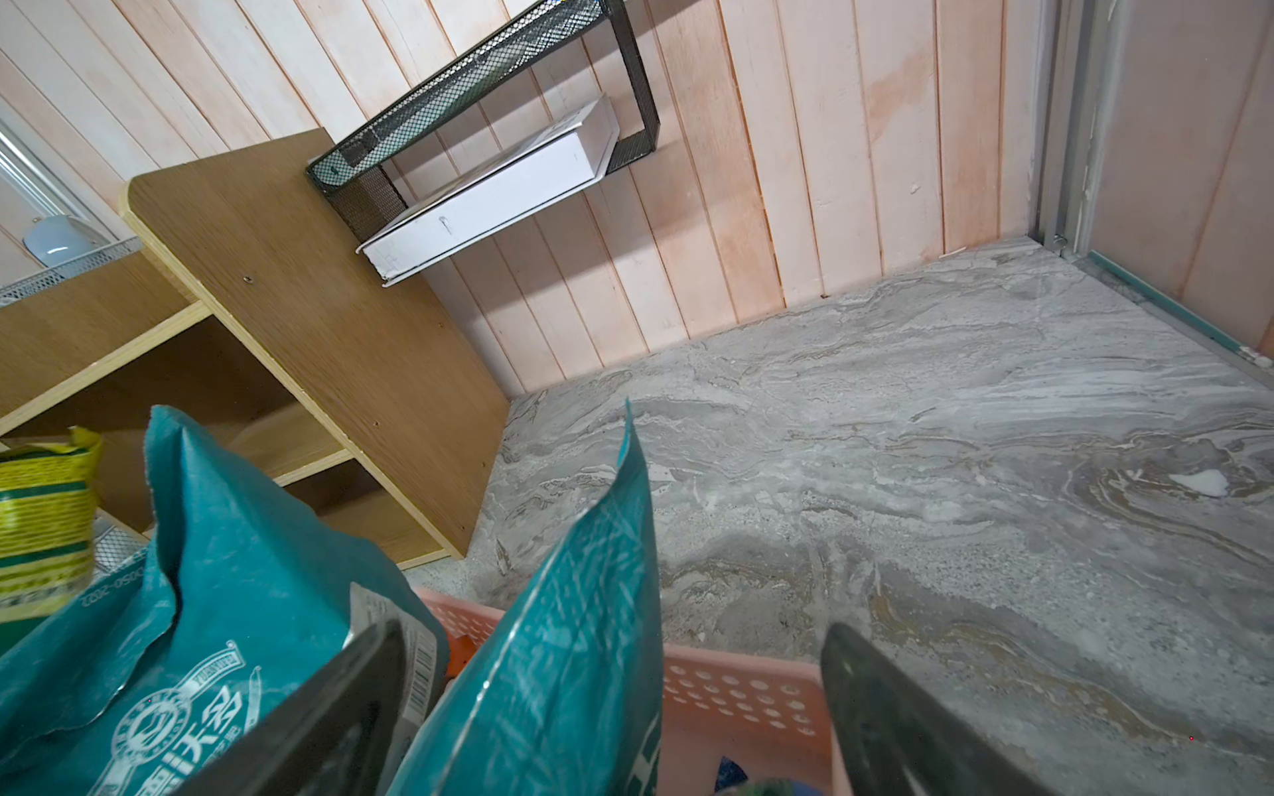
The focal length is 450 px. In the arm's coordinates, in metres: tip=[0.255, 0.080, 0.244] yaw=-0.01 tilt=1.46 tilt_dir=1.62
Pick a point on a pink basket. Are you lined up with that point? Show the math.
Pink basket: at (744, 688)
Going straight down, the gripper lands: below the picture
Offset right in the picture: about -0.006 m
Offset up in the picture: about 0.066 m
Picture right, in the arm's axes = (cos(yaw), sin(yaw)) = (cos(-0.01), sin(-0.01)) = (1.000, -0.010)
Picture up, in the arm's axes = (-sin(yaw), cos(yaw)) = (0.010, 1.000)
Move = offset right * picture right + offset up * picture up = -0.006 * (1.000, -0.010) + 0.066 * (0.010, 1.000) = (-0.005, 0.066) m
New position = tip + move = (0.255, 0.080) + (-0.005, 0.066) = (0.250, 0.146) m
Distance to move = sqrt((-0.005)^2 + 0.066^2) = 0.066 m
Lined up (within 0.02 m)? 0.066 >= 0.02, so no
